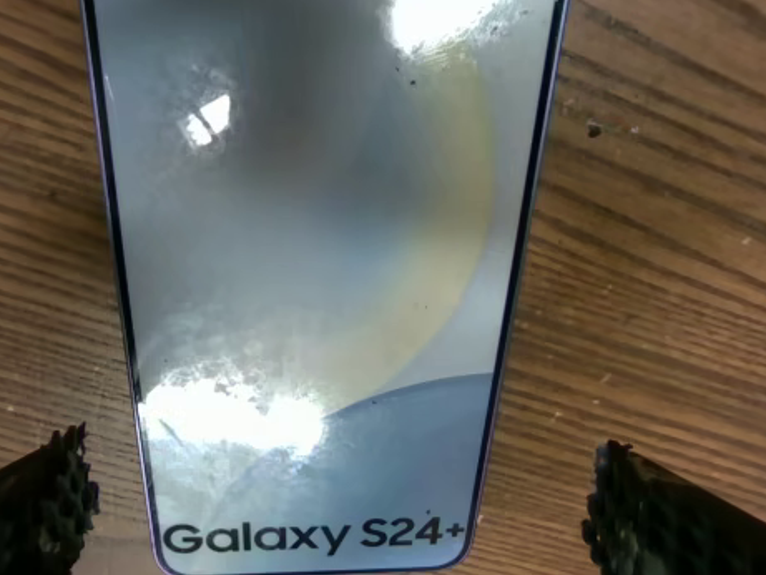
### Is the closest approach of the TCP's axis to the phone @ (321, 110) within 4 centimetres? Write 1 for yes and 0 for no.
0

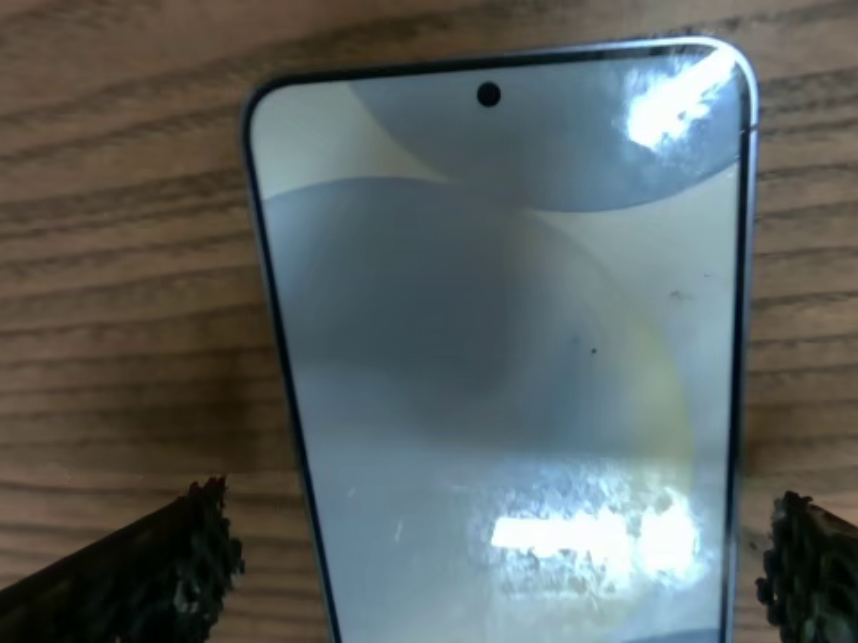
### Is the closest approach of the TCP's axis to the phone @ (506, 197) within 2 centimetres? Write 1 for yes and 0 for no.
0

